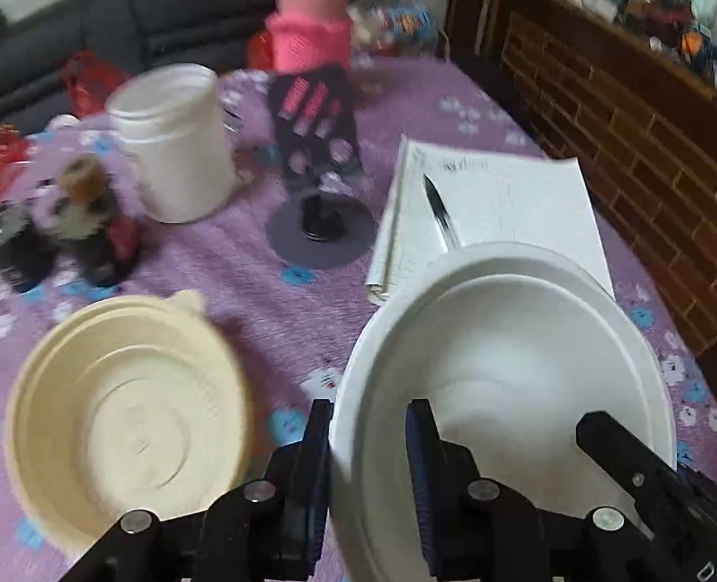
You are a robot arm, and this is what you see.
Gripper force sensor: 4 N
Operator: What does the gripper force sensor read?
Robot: The gripper force sensor reads 4 N.
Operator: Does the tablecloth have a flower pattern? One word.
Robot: Yes
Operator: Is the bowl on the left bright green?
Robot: No, it's beige.
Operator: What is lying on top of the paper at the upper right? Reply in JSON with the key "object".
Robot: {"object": "pen"}
Operator: How far back from the lens is the point at (673, 155) in centimetres? No need to be exact.
Robot: 61 cm
